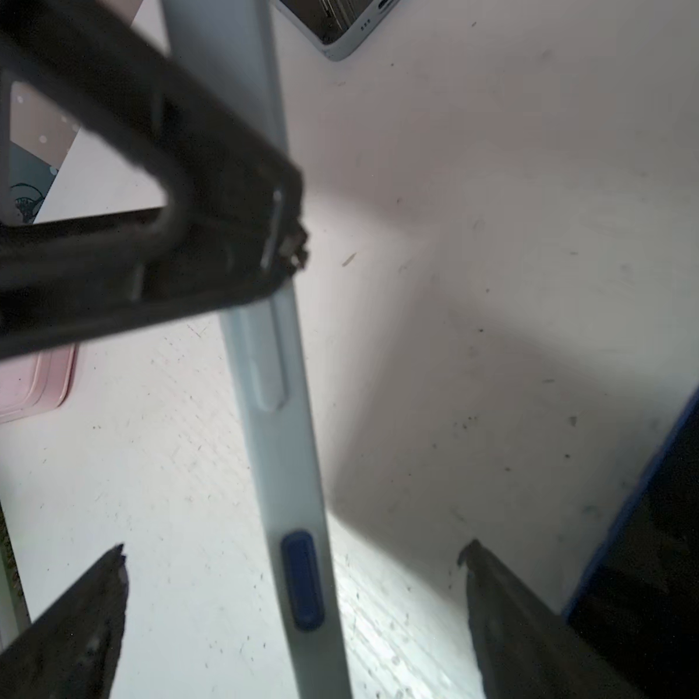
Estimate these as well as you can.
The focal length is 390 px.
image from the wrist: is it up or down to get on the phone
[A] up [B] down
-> A
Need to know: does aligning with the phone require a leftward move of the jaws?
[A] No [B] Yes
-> A
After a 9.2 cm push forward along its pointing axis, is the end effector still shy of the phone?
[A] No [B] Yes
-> B
